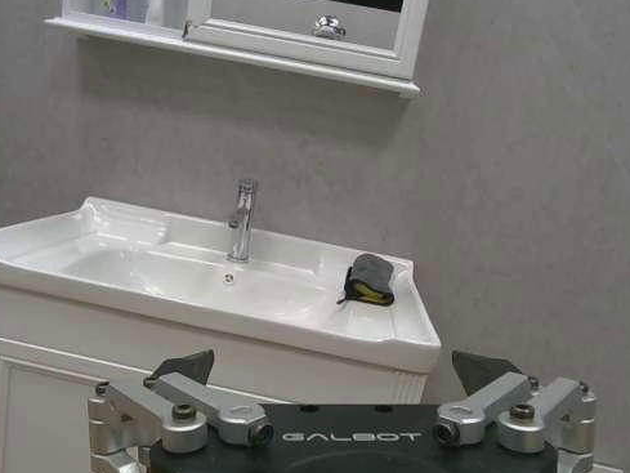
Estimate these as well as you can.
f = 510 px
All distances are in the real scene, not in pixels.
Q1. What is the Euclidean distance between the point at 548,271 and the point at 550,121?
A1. Roughly 34.2 cm in a straight line.

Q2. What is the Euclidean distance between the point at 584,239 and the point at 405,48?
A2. Roughly 60.1 cm in a straight line.

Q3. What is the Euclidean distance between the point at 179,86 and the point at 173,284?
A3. Roughly 45.7 cm in a straight line.

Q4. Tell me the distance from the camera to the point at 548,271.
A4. Estimated at 117.9 cm.

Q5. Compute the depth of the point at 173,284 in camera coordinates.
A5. Estimated at 110.0 cm.

